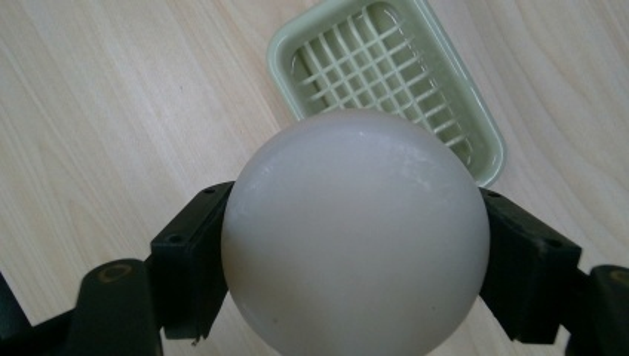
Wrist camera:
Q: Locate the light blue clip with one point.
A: Can't see any light blue clip
Q: Locate the white ball with one point.
A: (x=355, y=235)
Q: Guess how far the tray at (x=386, y=67) is from the lens.
A: Roughly 18.0 centimetres
